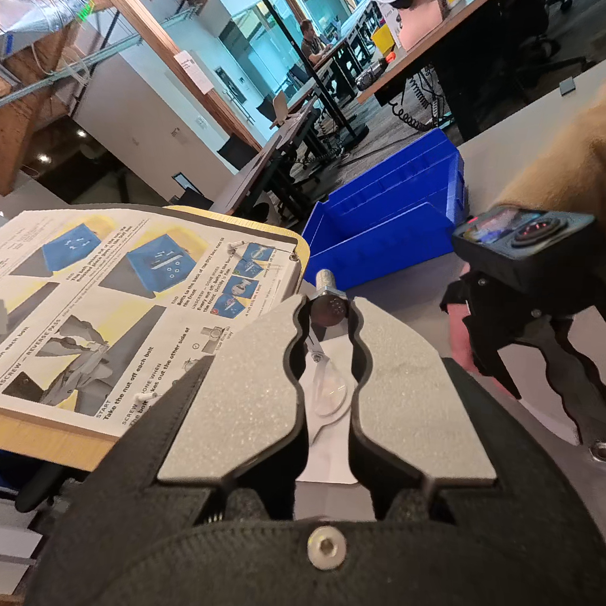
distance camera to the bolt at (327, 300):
0.13m
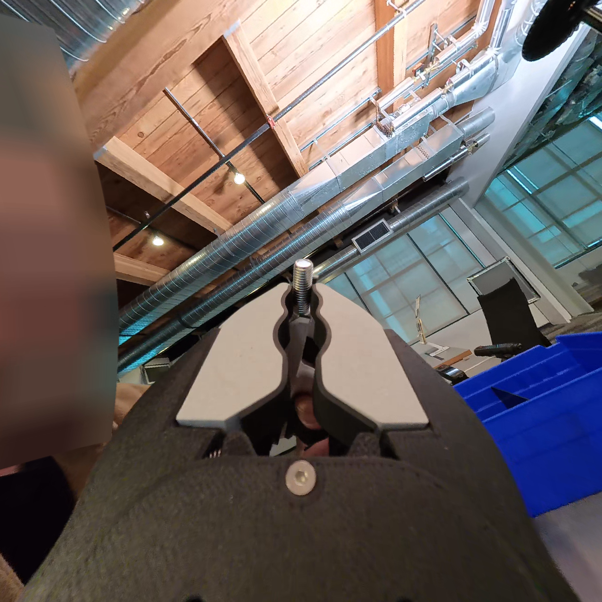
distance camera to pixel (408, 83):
2.47m
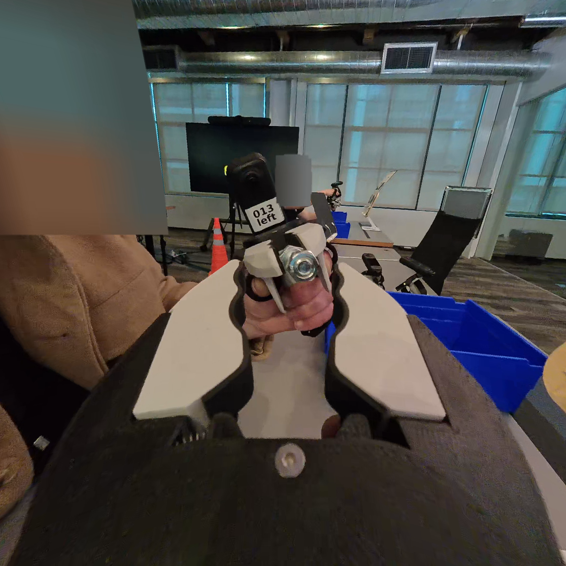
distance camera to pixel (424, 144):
4.47m
